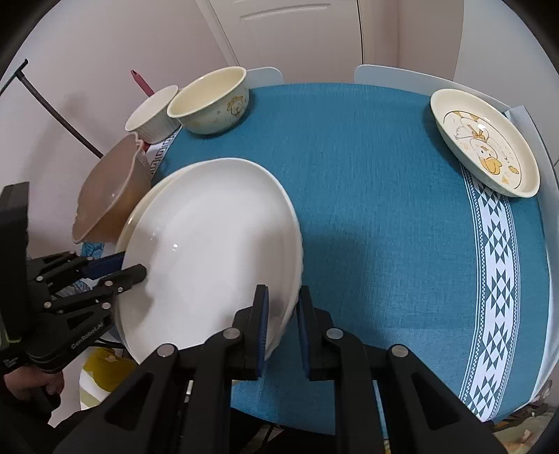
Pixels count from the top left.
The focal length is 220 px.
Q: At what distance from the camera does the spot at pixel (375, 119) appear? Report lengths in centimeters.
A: 19.2 centimeters
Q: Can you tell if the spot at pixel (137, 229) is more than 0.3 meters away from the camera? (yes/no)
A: No
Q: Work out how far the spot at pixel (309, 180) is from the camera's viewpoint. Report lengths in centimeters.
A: 18.0 centimeters
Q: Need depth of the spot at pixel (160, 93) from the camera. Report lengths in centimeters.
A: 27.6 centimeters
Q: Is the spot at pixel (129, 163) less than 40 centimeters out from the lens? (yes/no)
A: Yes
